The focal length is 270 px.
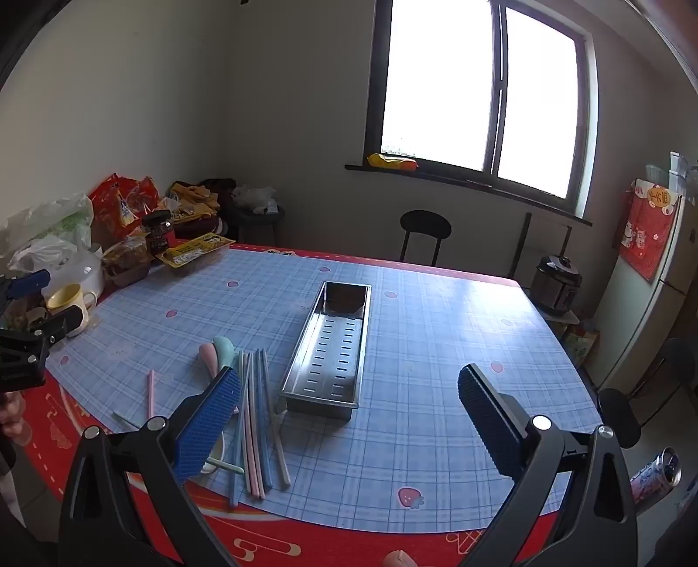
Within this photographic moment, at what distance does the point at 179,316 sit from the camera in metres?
0.450

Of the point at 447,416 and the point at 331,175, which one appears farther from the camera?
the point at 331,175

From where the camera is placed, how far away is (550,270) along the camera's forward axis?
1.045 meters

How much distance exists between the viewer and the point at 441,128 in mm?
1206

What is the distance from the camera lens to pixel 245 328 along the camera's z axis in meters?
0.445

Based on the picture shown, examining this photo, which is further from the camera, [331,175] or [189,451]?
[331,175]

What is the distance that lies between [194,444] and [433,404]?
0.333 m

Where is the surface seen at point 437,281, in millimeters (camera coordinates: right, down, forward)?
(229, -23, 655)

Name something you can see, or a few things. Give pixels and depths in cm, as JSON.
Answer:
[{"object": "blue checked tablecloth", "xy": [436, 348], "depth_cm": 43.5}]

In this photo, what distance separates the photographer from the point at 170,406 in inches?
11.10

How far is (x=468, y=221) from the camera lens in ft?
4.311

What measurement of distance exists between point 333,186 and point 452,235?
0.688 metres

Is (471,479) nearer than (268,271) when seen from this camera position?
Yes

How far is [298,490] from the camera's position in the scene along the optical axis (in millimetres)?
221

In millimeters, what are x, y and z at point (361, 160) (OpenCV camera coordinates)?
(71, -657, 1253)

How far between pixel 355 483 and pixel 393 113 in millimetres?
1524

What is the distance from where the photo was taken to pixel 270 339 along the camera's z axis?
429mm

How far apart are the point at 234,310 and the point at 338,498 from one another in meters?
0.386
